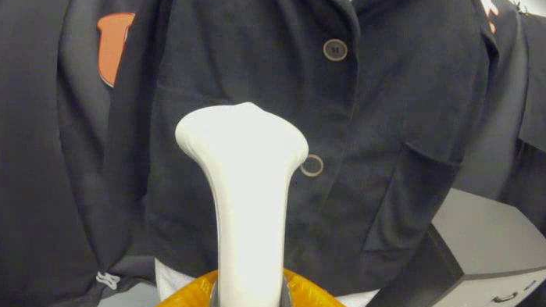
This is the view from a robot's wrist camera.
Question: Can you tell how far the spot at pixel <54, 201> is from the camera (centimetres)? Roughly is fine. Digits only.
Answer: 62

Question: Give an estimate of the distance between the spot at pixel <73, 120> and the spot at pixel <415, 171>. In centimetres, please. Roughly is fine. Digits only.
Answer: 94

Question: Depth reading at the spot at pixel <322, 227> (centimetres)? Roughly is fine. Digits only.
Answer: 25

Question: Depth estimate for the spot at pixel <321, 197>, please. In centimetres, please. Roughly is fine. Digits only.
Answer: 23

